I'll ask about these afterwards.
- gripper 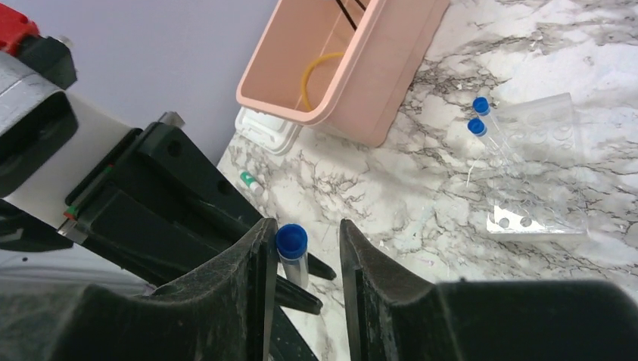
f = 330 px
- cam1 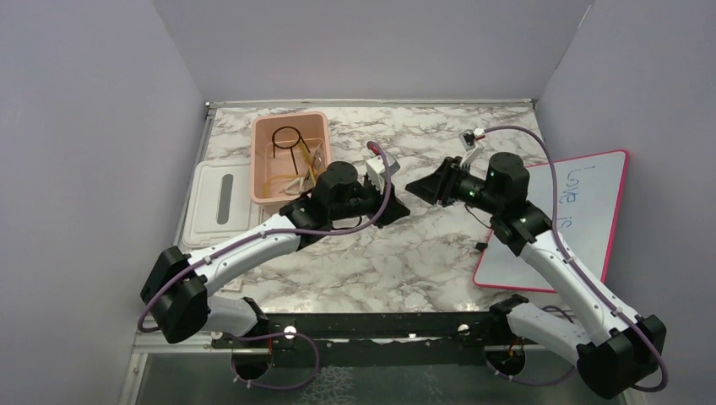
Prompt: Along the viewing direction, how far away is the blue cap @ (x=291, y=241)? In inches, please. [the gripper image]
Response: 5 inches

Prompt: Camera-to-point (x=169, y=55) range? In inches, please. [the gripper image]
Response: 26 inches

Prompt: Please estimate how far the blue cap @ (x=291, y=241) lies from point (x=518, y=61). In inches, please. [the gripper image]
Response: 15 inches

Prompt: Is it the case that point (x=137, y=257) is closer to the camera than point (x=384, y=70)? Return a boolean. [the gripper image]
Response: true

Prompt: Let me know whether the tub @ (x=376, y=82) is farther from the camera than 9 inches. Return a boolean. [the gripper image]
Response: true

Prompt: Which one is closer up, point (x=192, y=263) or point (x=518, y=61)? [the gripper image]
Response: point (x=192, y=263)

